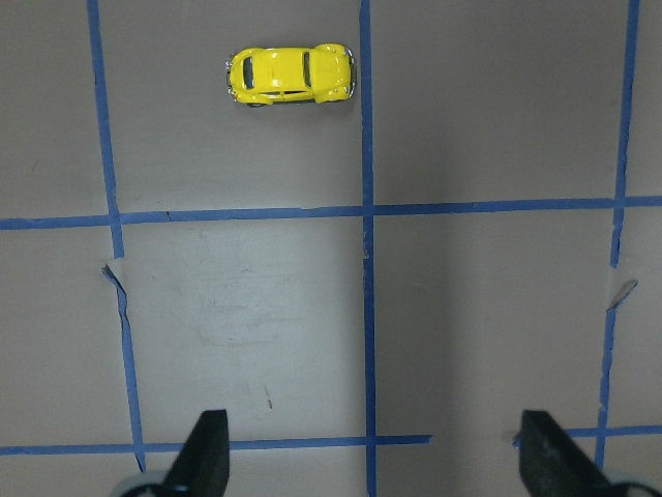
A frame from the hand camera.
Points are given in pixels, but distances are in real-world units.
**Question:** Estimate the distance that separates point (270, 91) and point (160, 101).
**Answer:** 10.8 centimetres

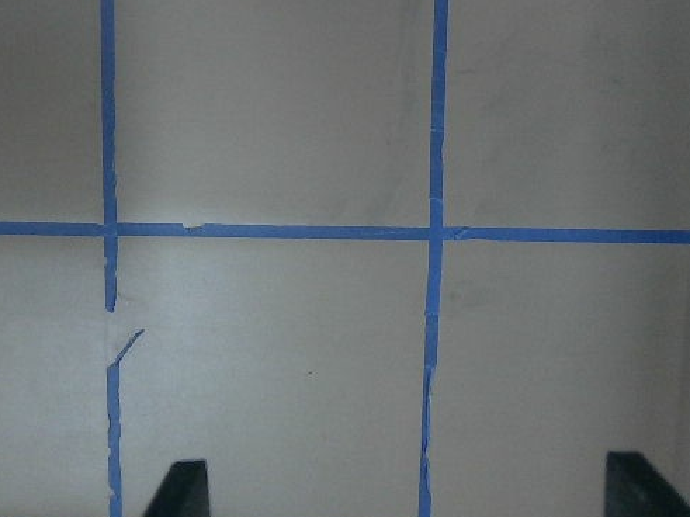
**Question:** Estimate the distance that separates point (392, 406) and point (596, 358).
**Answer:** 16.3 centimetres

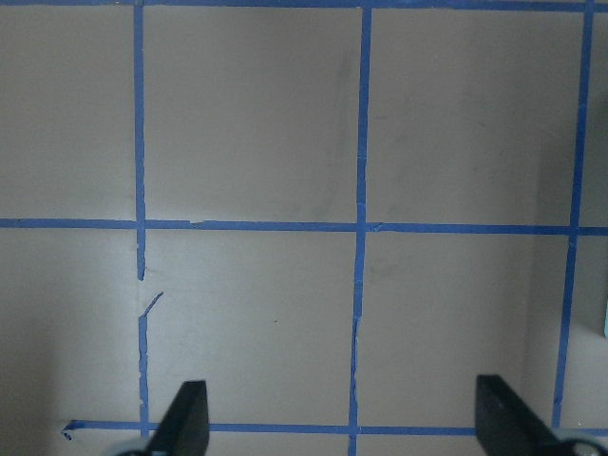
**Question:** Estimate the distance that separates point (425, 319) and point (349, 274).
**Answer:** 10.3 centimetres

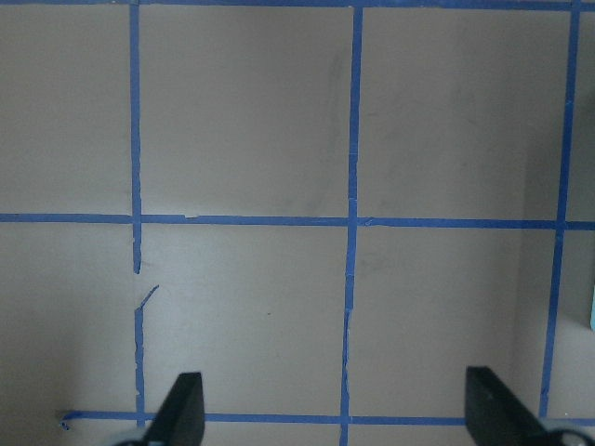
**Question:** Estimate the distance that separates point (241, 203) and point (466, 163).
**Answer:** 26.0 centimetres

